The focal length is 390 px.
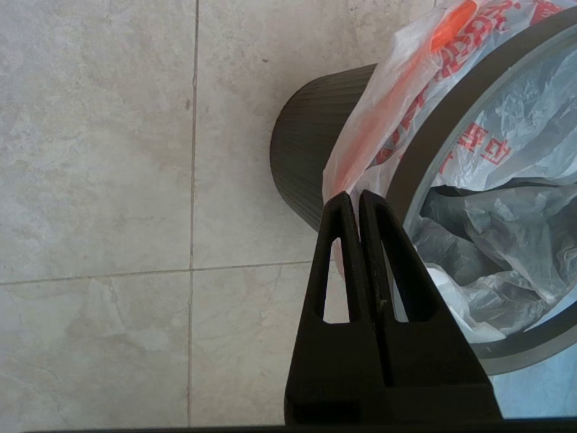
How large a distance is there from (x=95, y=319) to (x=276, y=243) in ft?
0.752

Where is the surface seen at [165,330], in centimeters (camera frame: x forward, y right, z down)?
(50.4, -15.2, 14.2)

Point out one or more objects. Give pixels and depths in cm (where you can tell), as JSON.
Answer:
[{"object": "black ribbed bin", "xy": [306, 138], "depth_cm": 38.9}, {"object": "new bag", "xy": [515, 150], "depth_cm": 29.8}, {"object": "grey ring", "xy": [540, 352]}]

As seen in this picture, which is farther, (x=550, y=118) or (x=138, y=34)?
(x=138, y=34)

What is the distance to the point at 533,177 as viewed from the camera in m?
0.310

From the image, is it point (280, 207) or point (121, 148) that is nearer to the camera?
point (121, 148)

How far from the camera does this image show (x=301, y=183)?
0.396m

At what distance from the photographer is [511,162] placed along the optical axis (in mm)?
301

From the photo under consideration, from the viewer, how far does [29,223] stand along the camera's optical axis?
1.400 feet

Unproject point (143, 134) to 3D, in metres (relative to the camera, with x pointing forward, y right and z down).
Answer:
(0.446, -0.156, -0.090)

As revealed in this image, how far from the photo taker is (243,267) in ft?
1.702

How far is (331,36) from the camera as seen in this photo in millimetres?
478

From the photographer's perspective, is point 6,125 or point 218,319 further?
point 218,319

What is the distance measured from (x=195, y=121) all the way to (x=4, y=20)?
0.601 ft

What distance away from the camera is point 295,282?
0.553 metres

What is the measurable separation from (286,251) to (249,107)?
192 mm

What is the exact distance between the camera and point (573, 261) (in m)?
0.313

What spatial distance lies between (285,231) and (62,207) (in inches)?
9.89
